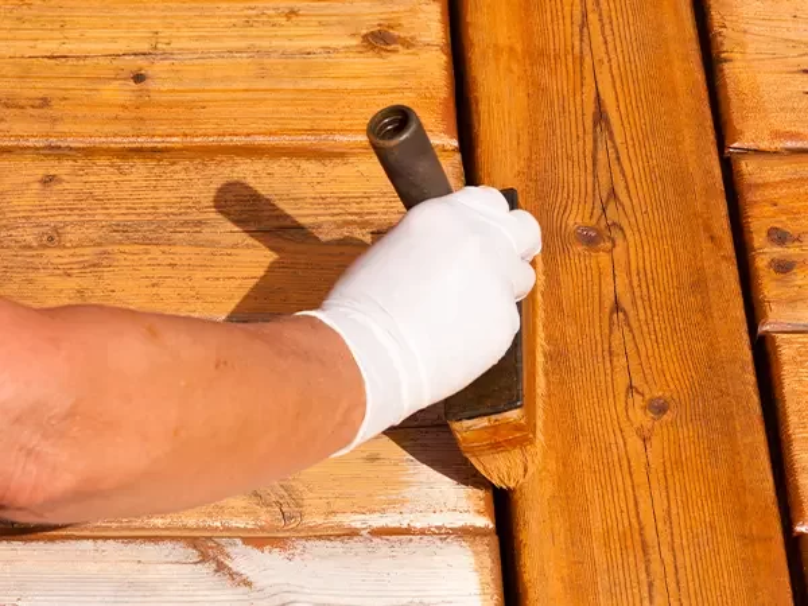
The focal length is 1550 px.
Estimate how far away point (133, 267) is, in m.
0.940
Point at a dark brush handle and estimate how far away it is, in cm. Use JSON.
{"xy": [416, 189], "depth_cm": 87.1}
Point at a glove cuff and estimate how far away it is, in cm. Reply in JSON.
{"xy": [375, 371], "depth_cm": 79.1}
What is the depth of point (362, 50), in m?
1.021
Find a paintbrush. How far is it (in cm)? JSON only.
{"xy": [500, 388], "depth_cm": 84.9}
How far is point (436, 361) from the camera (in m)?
0.820
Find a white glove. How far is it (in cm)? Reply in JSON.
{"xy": [434, 300], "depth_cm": 83.0}
